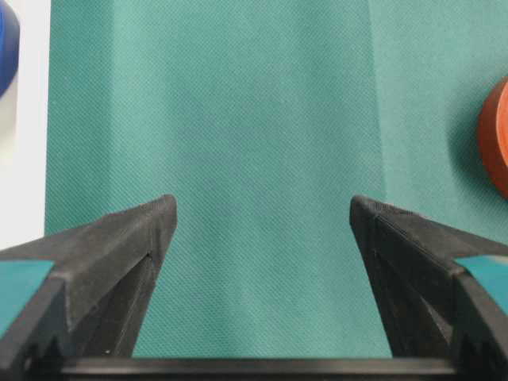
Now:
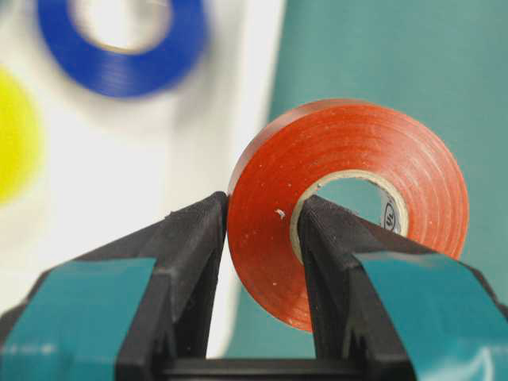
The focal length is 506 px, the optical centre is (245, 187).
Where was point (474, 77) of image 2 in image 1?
[293, 18]
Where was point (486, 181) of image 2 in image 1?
[337, 115]
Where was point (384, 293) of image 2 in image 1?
on the gripper
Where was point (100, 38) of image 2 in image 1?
out of view
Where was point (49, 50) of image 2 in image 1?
out of view
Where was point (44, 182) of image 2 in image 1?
out of view
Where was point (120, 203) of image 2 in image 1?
out of view
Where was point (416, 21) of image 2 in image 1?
out of view
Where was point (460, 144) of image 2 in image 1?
[299, 85]
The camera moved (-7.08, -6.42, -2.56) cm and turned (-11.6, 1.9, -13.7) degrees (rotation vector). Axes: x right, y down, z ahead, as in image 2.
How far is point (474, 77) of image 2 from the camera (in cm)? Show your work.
Same point in image 1: (293, 18)
Lens distortion: small
Without the rotation = (293, 18) rotated by (11.6, -1.9, 13.7) degrees = (335, -88)
Shift in y = -88 - 77 = -165 px
Pixels from centre = -88 - 187 = -275 px
Depth = (focal length * move down - pixels from centre * move ahead) / shift = (506 * (-6.42) - (-275) * (-2.56)) / (-165) = (-3248.52 - 704) / (-165) = -3952.52 / (-165) = 24.0 cm
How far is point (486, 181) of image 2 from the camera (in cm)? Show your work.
Same point in image 1: (337, 115)
Lens distortion: small
Without the rotation = (337, 115) rotated by (11.6, -1.9, 13.7) degrees = (351, 31)
Shift in y = 31 - 181 = -150 px
Pixels from centre = 31 - 187 = -156 px
Depth = (focal length * move down - pixels from centre * move ahead) / shift = (506 * (-6.42) - (-156) * (-2.56)) / (-150) = (-3248.52 - 399.36) / (-150) = -3647.88 / (-150) = 24.3 cm
